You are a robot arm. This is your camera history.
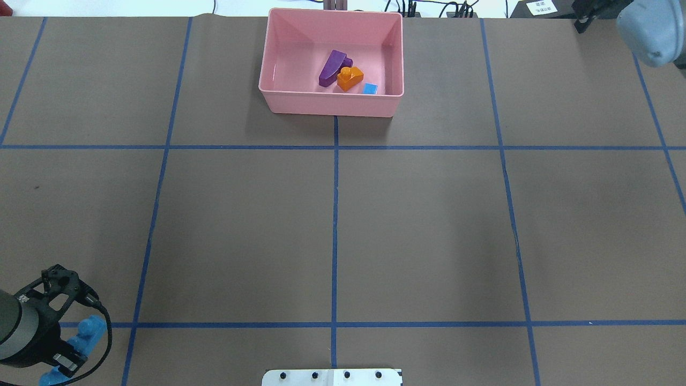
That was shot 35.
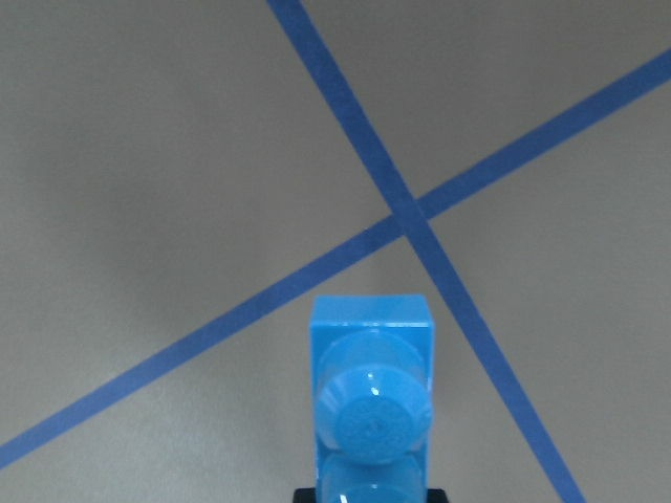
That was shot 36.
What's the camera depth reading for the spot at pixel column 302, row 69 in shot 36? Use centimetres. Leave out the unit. 18.0
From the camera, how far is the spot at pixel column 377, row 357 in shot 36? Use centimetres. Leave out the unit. 12.7
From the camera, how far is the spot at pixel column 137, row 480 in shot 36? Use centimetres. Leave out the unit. 23.3
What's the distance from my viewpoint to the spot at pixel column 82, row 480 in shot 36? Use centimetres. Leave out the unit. 23.4
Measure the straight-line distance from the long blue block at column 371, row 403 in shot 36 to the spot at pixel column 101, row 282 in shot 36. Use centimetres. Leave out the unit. 13.9
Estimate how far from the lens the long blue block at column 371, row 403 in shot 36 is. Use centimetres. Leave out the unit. 12.1
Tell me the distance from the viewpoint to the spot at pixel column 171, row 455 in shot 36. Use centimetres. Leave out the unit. 22.9
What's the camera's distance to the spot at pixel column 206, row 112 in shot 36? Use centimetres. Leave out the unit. 18.5
